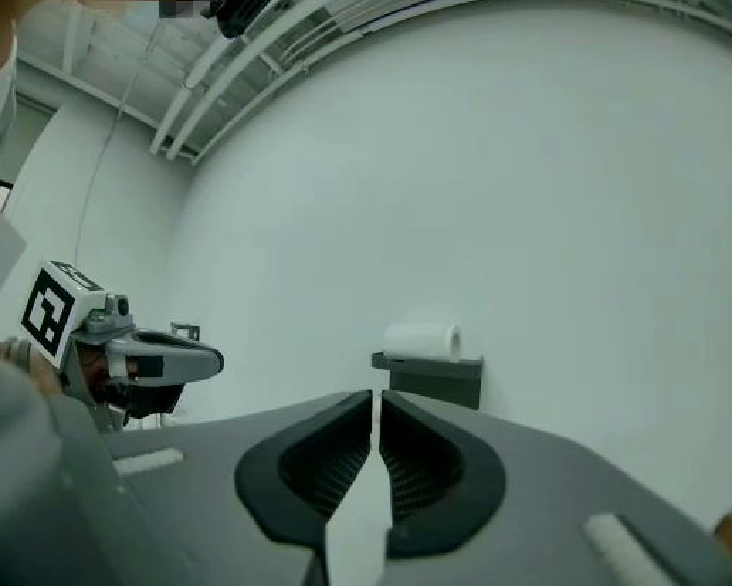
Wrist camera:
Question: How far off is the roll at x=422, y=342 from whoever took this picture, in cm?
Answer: It's 27.9 cm away.

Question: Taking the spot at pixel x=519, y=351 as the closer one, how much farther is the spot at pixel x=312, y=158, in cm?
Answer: Depth difference is 34.7 cm.

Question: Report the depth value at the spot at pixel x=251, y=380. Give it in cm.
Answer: It's 57.3 cm away.

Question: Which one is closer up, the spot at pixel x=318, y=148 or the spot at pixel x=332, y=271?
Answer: The spot at pixel x=332, y=271 is closer to the camera.

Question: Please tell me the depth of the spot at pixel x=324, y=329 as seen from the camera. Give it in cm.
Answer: Its depth is about 46.0 cm.

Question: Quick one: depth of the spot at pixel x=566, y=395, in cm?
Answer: Around 21.0 cm.

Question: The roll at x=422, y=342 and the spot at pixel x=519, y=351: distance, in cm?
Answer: Roughly 14.7 cm in a straight line.

